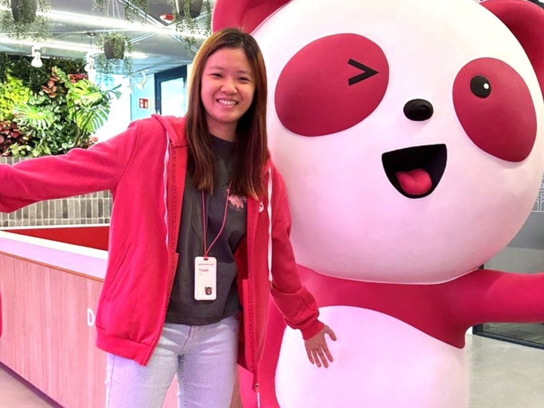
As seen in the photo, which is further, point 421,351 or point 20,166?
point 421,351

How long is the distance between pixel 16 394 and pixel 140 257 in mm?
2976

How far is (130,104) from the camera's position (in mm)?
12801

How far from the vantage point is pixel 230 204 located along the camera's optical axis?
175 cm

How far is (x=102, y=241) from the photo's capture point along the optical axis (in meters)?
5.59

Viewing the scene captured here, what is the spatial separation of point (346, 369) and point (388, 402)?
16 cm

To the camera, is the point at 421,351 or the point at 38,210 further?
the point at 38,210

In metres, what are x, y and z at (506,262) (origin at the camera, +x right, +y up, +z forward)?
(2.10, -0.52, 6.02)

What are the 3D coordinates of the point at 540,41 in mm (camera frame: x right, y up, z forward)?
(911, 552, 2308)

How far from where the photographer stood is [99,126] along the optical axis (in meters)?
7.70

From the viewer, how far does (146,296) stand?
1.63m

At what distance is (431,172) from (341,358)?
63 cm

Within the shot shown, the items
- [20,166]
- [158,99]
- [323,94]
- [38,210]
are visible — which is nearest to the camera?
[20,166]

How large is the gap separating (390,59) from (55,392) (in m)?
2.87

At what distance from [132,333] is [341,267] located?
74 centimetres

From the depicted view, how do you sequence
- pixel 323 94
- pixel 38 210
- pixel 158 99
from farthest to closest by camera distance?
pixel 158 99 → pixel 38 210 → pixel 323 94

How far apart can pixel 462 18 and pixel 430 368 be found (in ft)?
3.51

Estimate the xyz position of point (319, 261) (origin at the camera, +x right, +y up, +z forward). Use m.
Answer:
(0.15, -0.18, 2.15)

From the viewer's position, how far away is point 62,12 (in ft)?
27.7

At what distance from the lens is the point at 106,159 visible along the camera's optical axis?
1654mm

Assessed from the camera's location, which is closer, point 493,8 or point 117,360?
point 117,360

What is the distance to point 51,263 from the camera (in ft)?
12.3

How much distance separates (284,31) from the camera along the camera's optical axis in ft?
7.03
